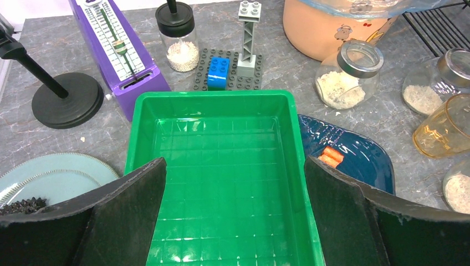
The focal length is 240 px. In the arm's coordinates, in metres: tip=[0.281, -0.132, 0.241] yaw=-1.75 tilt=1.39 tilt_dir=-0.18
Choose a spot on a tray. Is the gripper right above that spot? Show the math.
Tray: pixel (235, 221)
Spot straight below the gripper: (230, 223)
Gap right in the image ≈ 0.008 m
Gap up in the image ≈ 0.003 m
Image right, in the arm's axes = (cos(yaw), sin(yaw)) = (cos(-1.75), sin(-1.75)) = (-0.178, -0.984)
Image up, in the arm's axes = (-sin(yaw), cos(yaw)) = (0.984, -0.178)
Move = gap right · image right + gap up · image up = 0.008 · (-0.178, -0.984) + 0.003 · (0.984, -0.178) = (0.002, -0.008) m
Goal = tip + move = (0.281, -0.132) + (0.002, -0.008) = (0.283, -0.140) m
Length of the move = √(0.002² + (-0.008)²) = 0.008 m
Lined up (within 0.02 m)? 0.008 < 0.02, so yes
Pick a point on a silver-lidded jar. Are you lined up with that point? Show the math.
Silver-lidded jar: pixel (348, 77)
Spot straight below the gripper: (230, 223)
Gap right in the image ≈ 0.181 m
Gap up in the image ≈ 0.205 m
Image right, in the arm's axes = (cos(yaw), sin(yaw)) = (cos(-1.75), sin(-1.75)) = (-0.178, -0.984)
Image up, in the arm's axes = (-sin(yaw), cos(yaw)) = (0.984, -0.178)
Move = gap right · image right + gap up · image up = 0.181 · (-0.178, -0.984) + 0.205 · (0.984, -0.178) = (0.170, -0.215) m
Goal = tip + move = (0.281, -0.132) + (0.170, -0.215) = (0.451, -0.347) m
Length of the move = √(0.170² + (-0.215)²) = 0.274 m
Lined up (within 0.02 m)? 0.274 ≥ 0.02, so no
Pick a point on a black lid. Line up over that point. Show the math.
Black lid: pixel (175, 23)
Spot straight below the gripper: (230, 223)
Gap right in the image ≈ -0.096 m
Gap up in the image ≈ 0.287 m
Image right, in the arm's axes = (cos(yaw), sin(yaw)) = (cos(-1.75), sin(-1.75)) = (-0.178, -0.984)
Image up, in the arm's axes = (-sin(yaw), cos(yaw)) = (0.984, -0.178)
Move = gap right · image right + gap up · image up = -0.096 · (-0.178, -0.984) + 0.287 · (0.984, -0.178) = (0.299, 0.043) m
Goal = tip + move = (0.281, -0.132) + (0.299, 0.043) = (0.580, -0.089) m
Length of the move = √(0.299² + 0.043²) = 0.302 m
Lined up to begin with (within 0.02 m)? 0.302 ≥ 0.02, so no
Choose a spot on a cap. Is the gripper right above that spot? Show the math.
Cap: pixel (359, 57)
Spot straight below the gripper: (230, 223)
Gap right in the image ≈ 0.197 m
Gap up in the image ≈ 0.229 m
Image right, in the arm's axes = (cos(yaw), sin(yaw)) = (cos(-1.75), sin(-1.75)) = (-0.178, -0.984)
Image up, in the arm's axes = (-sin(yaw), cos(yaw)) = (0.984, -0.178)
Move = gap right · image right + gap up · image up = 0.197 · (-0.178, -0.984) + 0.229 · (0.984, -0.178) = (0.190, -0.235) m
Goal = tip + move = (0.281, -0.132) + (0.190, -0.235) = (0.471, -0.367) m
Length of the move = √(0.190² + (-0.235)²) = 0.302 m
Lined up (within 0.02 m)? 0.302 ≥ 0.02, so no
